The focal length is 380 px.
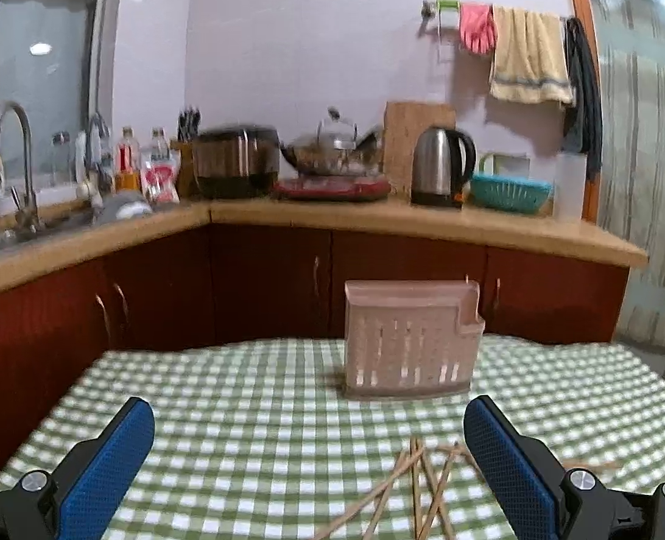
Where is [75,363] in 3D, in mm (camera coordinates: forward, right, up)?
(589, -497, -174)

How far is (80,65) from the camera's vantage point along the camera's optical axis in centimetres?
114.3

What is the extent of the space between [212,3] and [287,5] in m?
0.413

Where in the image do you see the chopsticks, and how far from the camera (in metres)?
(419,532), 0.267 metres

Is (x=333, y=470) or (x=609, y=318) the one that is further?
(x=609, y=318)

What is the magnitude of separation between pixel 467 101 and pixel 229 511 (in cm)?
136.6

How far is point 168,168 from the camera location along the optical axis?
1151 millimetres

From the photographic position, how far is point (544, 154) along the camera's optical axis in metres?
1.145

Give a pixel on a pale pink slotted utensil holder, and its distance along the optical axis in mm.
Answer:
(410, 339), 449 mm

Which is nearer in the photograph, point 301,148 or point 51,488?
point 51,488

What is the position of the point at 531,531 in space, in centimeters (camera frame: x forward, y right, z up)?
(6.4, 4.9, -6.1)

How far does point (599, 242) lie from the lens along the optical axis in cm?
69.1

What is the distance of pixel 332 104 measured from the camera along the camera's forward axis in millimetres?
1365

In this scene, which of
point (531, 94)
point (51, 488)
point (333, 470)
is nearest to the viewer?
point (51, 488)

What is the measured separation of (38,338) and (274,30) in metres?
1.444

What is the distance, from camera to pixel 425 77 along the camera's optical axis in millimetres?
1224

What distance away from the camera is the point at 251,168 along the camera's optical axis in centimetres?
110.5

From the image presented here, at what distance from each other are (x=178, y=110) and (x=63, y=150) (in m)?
0.616

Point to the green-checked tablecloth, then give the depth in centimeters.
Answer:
(218, 427), 41.0 centimeters

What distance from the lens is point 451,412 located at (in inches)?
17.81
